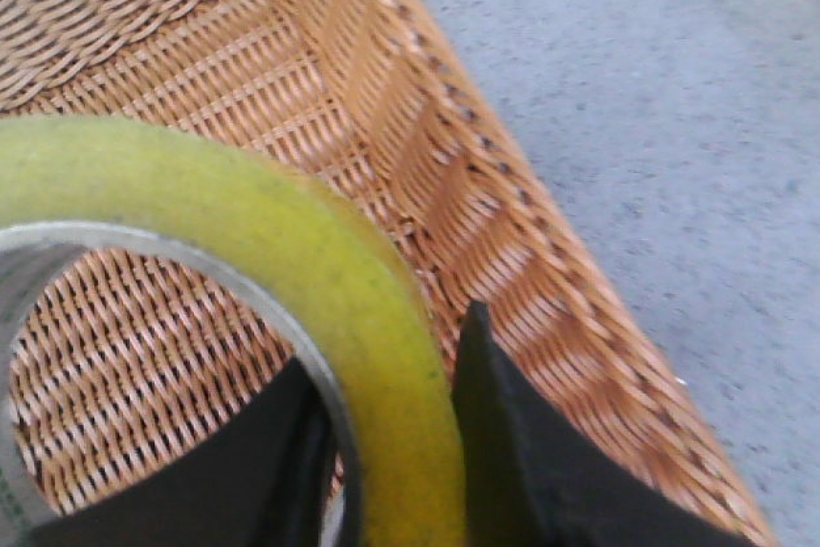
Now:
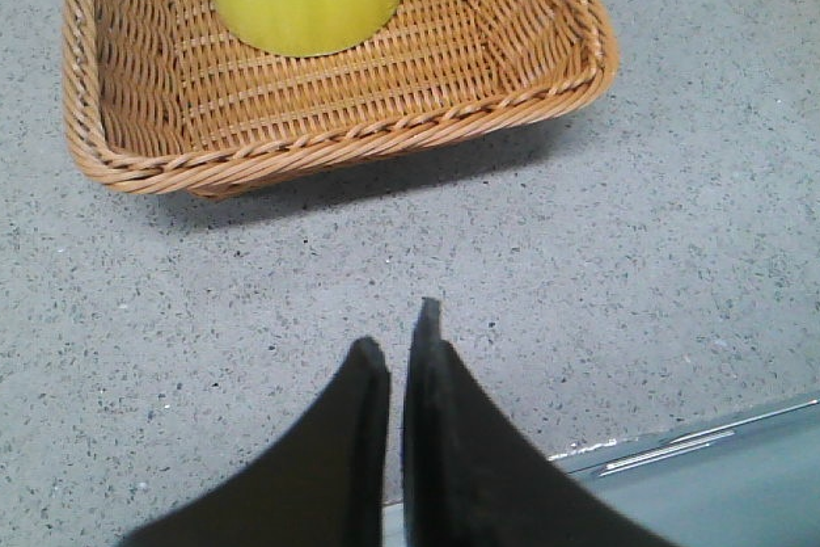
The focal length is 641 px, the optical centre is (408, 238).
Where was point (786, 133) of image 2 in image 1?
out of view
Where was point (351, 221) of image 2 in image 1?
out of view
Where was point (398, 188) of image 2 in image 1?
out of view
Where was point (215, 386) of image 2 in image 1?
out of view
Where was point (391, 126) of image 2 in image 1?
out of view
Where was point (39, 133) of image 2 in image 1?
out of view
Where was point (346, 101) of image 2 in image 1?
out of view
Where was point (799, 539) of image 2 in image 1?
out of view
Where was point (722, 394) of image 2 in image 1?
out of view
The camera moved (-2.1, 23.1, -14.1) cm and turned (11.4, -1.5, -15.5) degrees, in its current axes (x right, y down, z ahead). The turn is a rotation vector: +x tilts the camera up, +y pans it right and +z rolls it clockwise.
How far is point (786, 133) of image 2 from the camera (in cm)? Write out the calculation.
Same point in image 1: out of view, so can't triangulate
Estimated depth ≈ 35.1 cm
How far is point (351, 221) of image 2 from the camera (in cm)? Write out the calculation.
Same point in image 1: out of view, so can't triangulate
Estimated depth ≈ 32.7 cm
